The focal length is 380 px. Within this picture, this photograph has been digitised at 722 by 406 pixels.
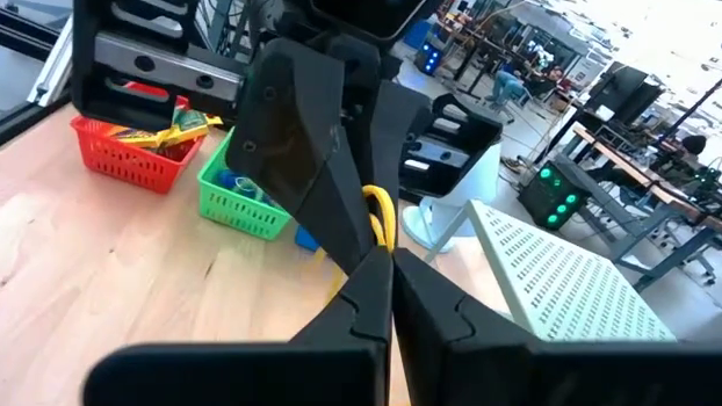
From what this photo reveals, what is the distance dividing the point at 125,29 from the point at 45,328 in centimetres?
25.8

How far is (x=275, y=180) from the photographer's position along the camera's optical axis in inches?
5.84

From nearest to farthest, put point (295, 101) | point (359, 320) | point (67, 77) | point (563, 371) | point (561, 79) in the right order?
point (563, 371), point (359, 320), point (295, 101), point (67, 77), point (561, 79)

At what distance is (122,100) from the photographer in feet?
0.48

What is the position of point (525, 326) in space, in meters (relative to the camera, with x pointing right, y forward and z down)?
(0.130, 0.299, 0.098)

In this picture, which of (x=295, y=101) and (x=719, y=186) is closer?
(x=295, y=101)

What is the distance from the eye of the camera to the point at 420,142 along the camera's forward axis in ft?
0.61

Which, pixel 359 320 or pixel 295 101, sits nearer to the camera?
pixel 359 320

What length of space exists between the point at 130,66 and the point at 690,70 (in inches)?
190.47

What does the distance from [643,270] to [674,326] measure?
0.53 meters

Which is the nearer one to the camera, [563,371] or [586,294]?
[563,371]

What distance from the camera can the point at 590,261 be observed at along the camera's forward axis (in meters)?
0.47

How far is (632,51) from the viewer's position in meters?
4.02

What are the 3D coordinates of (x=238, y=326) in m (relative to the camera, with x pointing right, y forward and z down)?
(-0.114, 0.350, 0.115)

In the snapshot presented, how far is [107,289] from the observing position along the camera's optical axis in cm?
31.9

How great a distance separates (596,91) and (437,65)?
2.09 metres

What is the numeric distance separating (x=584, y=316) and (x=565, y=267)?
77 millimetres

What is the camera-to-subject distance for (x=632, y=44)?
4017 mm

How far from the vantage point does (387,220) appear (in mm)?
120

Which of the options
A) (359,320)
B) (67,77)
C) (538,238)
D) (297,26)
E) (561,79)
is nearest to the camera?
(359,320)

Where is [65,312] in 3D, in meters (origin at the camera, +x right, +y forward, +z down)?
(-0.230, 0.290, 0.085)

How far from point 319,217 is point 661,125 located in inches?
176.95

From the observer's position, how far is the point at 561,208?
10.807ft
